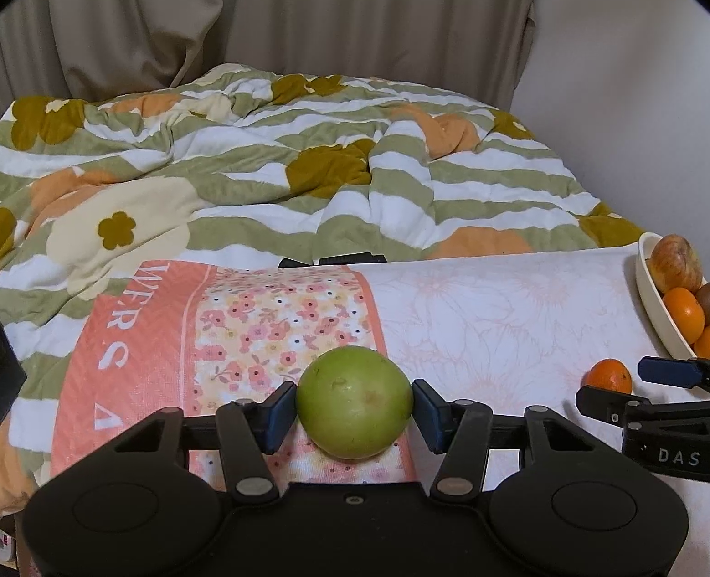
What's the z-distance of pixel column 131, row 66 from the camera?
73.8 cm
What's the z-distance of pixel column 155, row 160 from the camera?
57.9 cm
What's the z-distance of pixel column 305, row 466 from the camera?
14.8 cm
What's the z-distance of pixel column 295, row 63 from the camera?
103.3 cm
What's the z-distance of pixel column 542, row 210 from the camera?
57.3 cm
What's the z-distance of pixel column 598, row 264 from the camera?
28.8 cm
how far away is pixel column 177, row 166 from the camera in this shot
58.2 cm
